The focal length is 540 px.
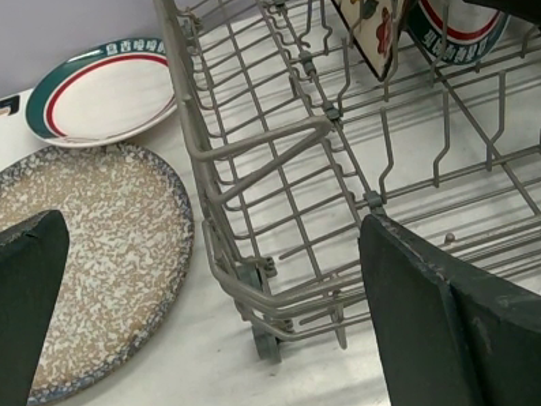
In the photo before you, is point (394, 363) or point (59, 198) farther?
point (59, 198)

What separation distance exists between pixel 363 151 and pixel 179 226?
0.186 meters

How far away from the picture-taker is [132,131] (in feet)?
1.734

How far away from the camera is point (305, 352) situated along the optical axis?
418 millimetres

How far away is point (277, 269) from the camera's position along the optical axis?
1.516 ft

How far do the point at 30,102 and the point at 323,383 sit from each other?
0.443m

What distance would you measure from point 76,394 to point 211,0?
1.492ft

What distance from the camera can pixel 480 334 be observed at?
0.265ft

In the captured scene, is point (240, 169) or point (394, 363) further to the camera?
point (240, 169)

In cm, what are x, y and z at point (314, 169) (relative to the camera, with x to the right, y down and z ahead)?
(4.0, -3.2, 50.9)

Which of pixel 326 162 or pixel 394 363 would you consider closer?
pixel 394 363

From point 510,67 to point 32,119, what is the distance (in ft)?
1.653

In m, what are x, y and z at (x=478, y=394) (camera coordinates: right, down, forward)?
(0.030, 0.028, 0.082)

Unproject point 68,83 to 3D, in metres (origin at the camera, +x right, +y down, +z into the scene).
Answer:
(-0.247, -0.145, 0.629)

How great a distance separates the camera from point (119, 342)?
1.436 ft

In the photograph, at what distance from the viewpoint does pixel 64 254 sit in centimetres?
14.9

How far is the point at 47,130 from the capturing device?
1.850ft

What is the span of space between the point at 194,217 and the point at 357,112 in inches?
7.57

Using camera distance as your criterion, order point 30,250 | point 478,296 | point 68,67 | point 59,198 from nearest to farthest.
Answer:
point 478,296, point 30,250, point 59,198, point 68,67

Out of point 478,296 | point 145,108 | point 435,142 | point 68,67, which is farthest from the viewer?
point 68,67

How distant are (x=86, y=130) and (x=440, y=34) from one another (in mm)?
376

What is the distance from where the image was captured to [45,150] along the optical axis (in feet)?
1.857

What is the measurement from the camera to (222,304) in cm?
45.1
